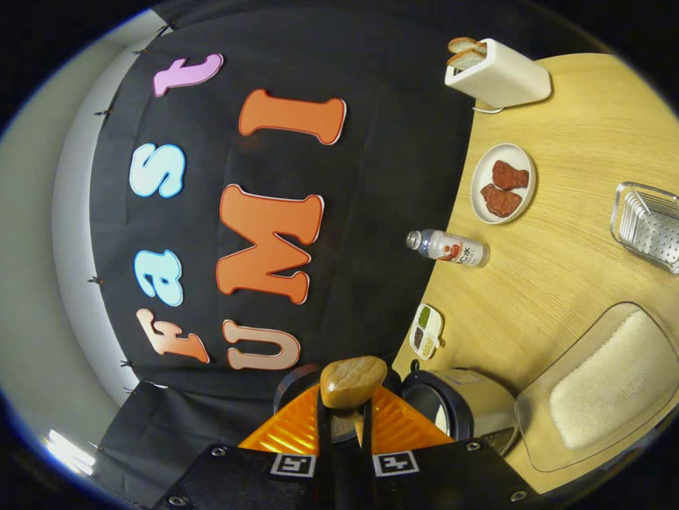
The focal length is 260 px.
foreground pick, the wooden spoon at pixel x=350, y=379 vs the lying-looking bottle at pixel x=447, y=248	The wooden spoon
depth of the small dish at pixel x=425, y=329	0.722 meters
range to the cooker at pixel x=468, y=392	0.281 meters
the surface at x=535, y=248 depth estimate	0.366 meters
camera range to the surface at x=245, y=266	0.761 meters
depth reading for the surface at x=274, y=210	0.709 meters
